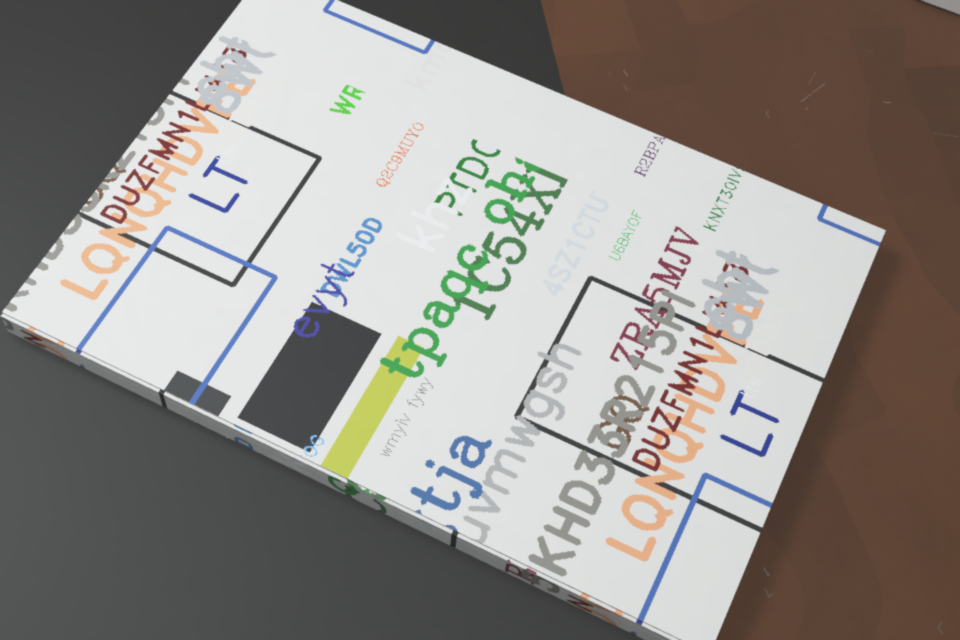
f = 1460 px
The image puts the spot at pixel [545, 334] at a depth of 46 cm.
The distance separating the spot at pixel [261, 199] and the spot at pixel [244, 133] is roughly 3 cm.
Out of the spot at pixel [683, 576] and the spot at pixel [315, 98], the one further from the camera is the spot at pixel [315, 98].
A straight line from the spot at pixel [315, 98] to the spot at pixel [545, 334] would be 12 cm long.
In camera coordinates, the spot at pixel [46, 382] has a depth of 46 cm.
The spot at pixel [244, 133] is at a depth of 49 cm.
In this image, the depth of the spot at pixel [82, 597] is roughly 42 cm.
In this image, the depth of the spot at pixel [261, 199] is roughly 48 cm.
